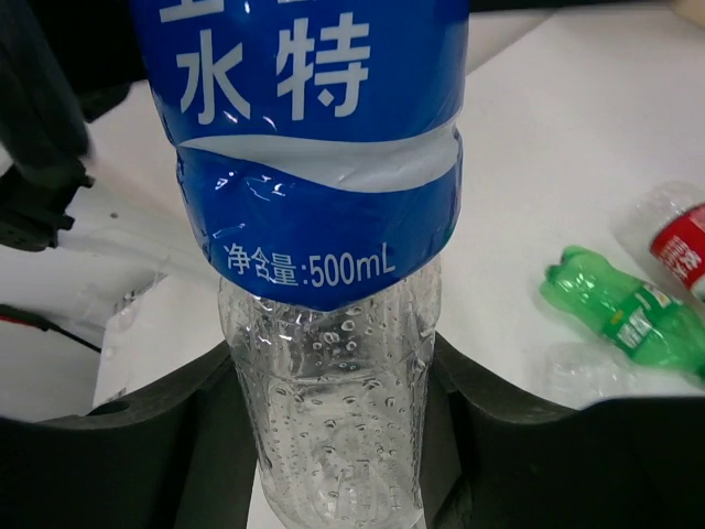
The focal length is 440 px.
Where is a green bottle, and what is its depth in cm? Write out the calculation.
Position in the image: (650, 324)
Endpoints: (614, 343), (648, 284)
Span in pixels = √((648 - 614)² + (343 - 284)²) = 68 px
Physical span ≈ 5.6 cm
Depth = focal length · physical span / span in pixels = 440 · 5.6 / 68 = 36.2 cm
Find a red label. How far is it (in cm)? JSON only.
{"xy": [679, 245], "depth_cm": 34.8}
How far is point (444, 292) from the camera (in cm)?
51.5
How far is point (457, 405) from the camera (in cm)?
7.4
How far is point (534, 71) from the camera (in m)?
0.59
